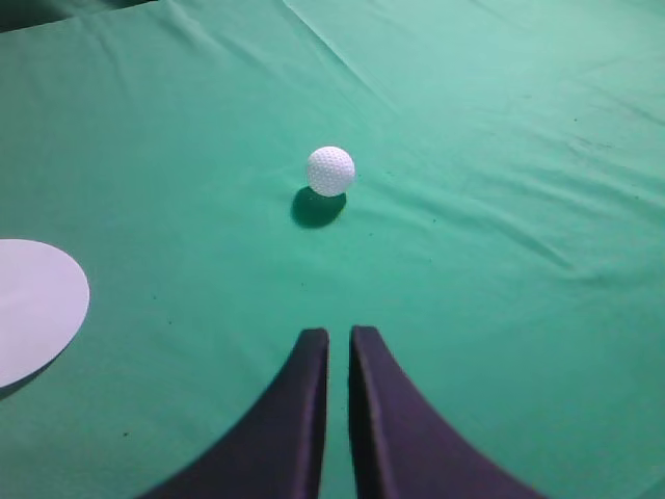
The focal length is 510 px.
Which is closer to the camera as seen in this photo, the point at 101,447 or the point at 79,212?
the point at 101,447

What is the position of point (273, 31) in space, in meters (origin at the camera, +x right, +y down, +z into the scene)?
(-0.070, -0.236, 0.605)

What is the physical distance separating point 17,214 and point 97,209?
59mm

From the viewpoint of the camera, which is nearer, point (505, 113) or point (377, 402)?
point (377, 402)

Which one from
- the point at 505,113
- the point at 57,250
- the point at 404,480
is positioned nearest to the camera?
the point at 404,480

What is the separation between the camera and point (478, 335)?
33.3cm

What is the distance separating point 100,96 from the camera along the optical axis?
1.667 ft

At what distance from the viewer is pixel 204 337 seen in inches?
12.95

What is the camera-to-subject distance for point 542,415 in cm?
29.8

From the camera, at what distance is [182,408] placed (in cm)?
29.7

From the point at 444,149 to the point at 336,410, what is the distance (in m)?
0.260

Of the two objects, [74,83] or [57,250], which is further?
[74,83]

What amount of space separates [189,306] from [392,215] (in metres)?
0.167

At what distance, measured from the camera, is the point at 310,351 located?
0.338 ft

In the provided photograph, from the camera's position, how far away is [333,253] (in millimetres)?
377

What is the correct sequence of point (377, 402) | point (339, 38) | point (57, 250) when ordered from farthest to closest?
1. point (339, 38)
2. point (57, 250)
3. point (377, 402)

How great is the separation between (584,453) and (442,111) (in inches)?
12.75

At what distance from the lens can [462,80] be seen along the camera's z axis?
0.539 meters

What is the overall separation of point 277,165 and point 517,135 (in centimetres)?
22.3

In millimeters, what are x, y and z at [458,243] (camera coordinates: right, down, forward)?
(95, 9, 385)

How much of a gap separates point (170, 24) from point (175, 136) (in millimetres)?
219

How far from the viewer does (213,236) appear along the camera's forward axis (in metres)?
0.387

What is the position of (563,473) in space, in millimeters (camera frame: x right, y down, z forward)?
(124, 130, 277)
